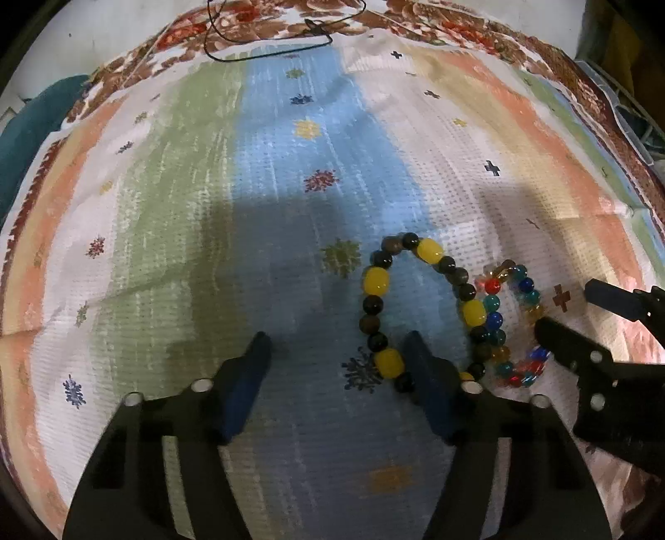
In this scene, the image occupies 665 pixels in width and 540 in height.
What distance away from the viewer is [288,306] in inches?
4.72

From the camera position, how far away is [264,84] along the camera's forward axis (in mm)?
208

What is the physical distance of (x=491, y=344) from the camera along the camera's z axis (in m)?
0.110

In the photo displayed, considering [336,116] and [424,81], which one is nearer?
[336,116]

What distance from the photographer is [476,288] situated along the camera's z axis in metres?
0.123

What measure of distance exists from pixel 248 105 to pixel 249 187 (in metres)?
0.114

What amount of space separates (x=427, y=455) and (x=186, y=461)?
0.105 metres

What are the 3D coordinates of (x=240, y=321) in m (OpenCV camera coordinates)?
(-0.047, 0.023, 0.116)

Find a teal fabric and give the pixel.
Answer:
(28, 124)

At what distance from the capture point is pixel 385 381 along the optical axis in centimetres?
10.9

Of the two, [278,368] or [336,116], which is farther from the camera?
[336,116]

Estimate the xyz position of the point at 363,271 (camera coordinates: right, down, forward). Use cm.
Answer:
(1.3, -0.1, 12.7)

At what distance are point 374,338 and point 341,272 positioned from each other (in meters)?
0.036

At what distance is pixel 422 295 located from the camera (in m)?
0.124

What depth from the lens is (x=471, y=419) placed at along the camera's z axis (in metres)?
0.058

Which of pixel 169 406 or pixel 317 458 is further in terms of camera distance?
pixel 317 458

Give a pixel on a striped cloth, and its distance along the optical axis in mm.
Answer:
[291,207], 143 mm

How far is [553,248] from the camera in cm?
13.4

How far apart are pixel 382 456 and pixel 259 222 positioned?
0.456 ft
